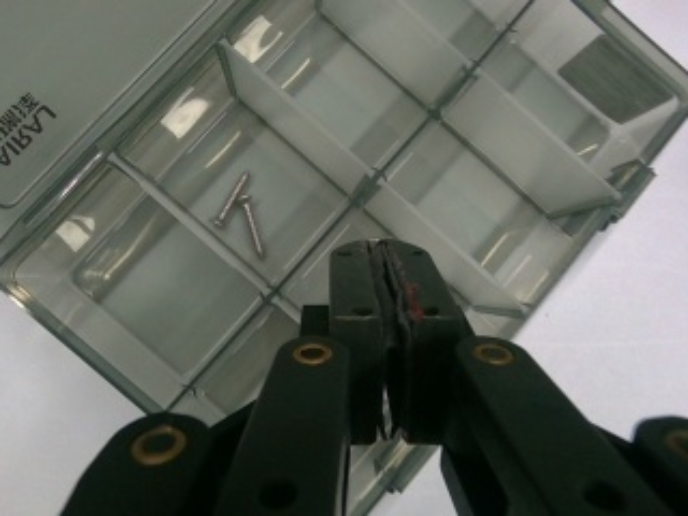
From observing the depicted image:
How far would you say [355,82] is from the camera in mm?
186

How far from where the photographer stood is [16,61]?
6.54 inches

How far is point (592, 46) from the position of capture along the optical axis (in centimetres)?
17.0

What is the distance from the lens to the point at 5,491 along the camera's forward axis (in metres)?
0.163

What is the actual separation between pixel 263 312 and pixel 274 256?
0.022m

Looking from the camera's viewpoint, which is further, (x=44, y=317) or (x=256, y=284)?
(x=256, y=284)

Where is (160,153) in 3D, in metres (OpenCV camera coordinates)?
(-0.070, -0.040, 0.175)

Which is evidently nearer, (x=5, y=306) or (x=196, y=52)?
(x=196, y=52)

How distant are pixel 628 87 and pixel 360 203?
0.352ft

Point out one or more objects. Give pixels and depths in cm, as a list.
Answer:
- box (140,271): 17.2 cm

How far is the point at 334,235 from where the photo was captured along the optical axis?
181 millimetres

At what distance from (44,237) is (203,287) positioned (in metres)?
0.056

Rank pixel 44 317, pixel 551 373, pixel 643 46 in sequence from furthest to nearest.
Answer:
pixel 551 373, pixel 643 46, pixel 44 317

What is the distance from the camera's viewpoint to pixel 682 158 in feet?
0.668

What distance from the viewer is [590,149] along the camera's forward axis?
196mm

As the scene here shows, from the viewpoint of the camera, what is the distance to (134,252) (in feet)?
0.566

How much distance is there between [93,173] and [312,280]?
8.4cm

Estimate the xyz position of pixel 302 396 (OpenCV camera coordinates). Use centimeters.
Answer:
(-0.5, 1.5, 5.2)
